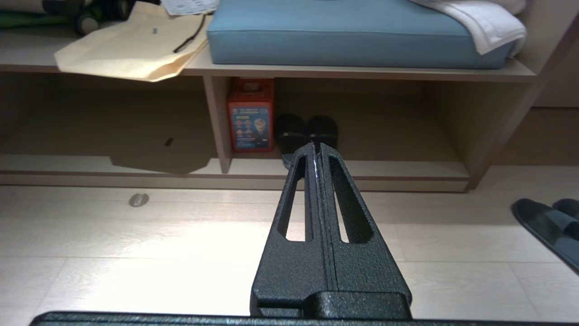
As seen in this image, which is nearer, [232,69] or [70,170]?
[232,69]

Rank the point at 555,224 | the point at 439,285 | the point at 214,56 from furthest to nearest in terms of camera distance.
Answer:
the point at 555,224 → the point at 439,285 → the point at 214,56

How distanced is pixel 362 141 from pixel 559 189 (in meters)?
0.70

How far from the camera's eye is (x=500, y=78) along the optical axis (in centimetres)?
71.1

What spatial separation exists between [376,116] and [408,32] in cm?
51.4

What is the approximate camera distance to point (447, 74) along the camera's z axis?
0.70 meters

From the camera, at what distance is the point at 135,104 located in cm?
118.7

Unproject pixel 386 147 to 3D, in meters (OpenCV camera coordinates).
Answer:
(0.338, -0.060, 1.035)

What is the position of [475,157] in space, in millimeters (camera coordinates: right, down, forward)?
(584, -22, 922)

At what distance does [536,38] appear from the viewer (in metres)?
0.70

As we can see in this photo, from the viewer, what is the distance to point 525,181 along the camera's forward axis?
3.379 ft

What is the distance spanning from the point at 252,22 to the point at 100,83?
93.4 cm

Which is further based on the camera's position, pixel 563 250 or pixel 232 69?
pixel 563 250

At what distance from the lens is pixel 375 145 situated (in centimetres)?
104.2

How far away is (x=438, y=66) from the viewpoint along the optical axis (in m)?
0.71

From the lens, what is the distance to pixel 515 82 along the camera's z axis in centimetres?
71.3

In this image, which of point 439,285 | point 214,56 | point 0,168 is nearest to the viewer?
point 214,56

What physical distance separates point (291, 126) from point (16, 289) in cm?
88.6

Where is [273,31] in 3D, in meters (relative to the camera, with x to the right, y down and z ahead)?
(-0.037, -0.299, 0.660)

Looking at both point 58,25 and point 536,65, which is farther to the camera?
point 58,25

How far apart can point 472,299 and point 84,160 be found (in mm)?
1210

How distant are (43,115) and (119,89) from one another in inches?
11.29

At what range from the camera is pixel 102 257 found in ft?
2.61
